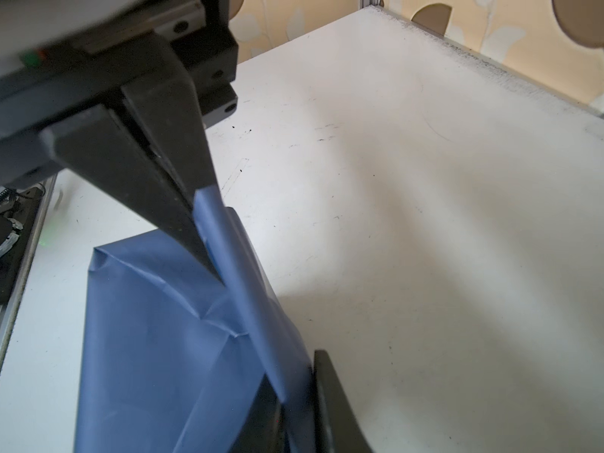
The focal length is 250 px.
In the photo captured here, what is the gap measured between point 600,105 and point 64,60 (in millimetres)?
503

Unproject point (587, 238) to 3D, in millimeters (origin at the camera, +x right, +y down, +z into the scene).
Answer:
(252, 9, 225)

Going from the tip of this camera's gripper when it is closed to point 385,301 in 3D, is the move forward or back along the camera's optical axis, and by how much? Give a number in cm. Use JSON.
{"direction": "forward", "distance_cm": 13.5}

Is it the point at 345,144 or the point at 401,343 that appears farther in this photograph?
the point at 345,144

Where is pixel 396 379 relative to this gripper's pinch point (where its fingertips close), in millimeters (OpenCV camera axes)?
(75, 63, 104)

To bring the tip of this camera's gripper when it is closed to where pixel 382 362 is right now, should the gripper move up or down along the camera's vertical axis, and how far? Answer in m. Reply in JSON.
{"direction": "down", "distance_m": 0.054}

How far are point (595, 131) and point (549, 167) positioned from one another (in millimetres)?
75

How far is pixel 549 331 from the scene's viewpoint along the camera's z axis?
0.643 ft

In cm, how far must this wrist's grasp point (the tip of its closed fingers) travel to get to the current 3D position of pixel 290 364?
1.8

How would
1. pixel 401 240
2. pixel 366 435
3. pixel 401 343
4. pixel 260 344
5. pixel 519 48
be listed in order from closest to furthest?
pixel 260 344 → pixel 366 435 → pixel 401 343 → pixel 401 240 → pixel 519 48

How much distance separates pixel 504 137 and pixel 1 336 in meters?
0.62

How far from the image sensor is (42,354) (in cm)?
27.2

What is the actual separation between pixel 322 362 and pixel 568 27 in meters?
0.47

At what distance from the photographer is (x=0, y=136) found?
66mm

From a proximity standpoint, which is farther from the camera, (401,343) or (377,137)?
(377,137)

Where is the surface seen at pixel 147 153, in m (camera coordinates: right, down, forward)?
(-0.055, -0.024, 0.089)

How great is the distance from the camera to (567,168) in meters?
0.26

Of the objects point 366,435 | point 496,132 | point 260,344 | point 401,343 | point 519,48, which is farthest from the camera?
point 519,48

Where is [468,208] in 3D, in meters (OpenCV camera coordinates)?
(0.171, -0.017, 0.260)

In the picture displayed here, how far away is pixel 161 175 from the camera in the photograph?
0.283 feet

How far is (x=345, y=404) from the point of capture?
0.241ft

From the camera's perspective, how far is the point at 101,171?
0.08 metres

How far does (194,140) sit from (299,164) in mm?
262

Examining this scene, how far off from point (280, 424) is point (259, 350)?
0.02 m

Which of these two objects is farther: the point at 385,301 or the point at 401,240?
the point at 401,240

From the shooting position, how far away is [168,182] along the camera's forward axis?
92mm

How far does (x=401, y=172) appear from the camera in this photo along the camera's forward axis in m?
0.30
